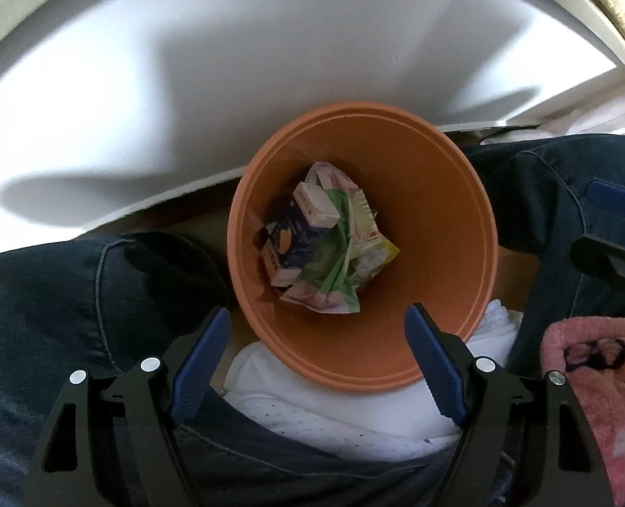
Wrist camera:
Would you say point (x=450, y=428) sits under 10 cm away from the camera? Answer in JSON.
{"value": false}
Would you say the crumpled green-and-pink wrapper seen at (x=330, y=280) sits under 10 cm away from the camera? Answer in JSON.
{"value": false}
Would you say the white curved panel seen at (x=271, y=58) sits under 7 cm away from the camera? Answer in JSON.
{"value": false}
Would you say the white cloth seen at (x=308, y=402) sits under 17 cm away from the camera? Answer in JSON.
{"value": false}
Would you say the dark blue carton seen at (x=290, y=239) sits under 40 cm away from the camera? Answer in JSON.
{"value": true}
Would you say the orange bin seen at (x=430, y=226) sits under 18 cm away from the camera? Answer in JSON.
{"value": false}
